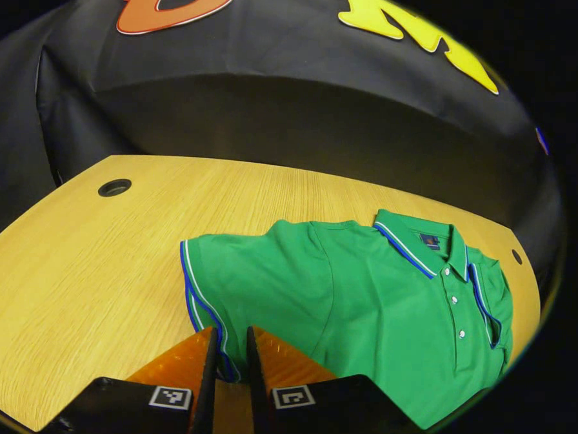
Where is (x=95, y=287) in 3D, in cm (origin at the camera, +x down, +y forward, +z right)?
(7.1, 10.7, -16.3)

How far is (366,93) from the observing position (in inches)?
8.91

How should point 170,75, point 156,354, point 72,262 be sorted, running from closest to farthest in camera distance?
1. point 156,354
2. point 72,262
3. point 170,75

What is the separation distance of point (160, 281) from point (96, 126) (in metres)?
0.413

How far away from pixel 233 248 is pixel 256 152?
21.1 centimetres

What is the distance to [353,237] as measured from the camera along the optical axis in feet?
0.718

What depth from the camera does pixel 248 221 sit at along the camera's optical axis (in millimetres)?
218

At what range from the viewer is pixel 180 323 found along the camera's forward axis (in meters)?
0.111

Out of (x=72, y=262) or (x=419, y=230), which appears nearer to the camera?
(x=72, y=262)

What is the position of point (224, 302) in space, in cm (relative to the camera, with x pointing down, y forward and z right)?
(7.2, 13.4, -4.5)

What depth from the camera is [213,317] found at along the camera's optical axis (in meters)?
0.121

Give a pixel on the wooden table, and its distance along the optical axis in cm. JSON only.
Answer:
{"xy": [78, 266], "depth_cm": 11.5}

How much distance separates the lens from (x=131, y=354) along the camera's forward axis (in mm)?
77

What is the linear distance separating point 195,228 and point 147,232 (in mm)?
54

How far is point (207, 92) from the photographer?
23.3cm

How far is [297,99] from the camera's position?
24.5 centimetres

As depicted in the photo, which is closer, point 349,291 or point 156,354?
point 156,354

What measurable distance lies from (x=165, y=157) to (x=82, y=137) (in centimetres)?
25.0

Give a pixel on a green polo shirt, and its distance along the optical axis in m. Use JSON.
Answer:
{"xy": [388, 311], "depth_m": 0.148}
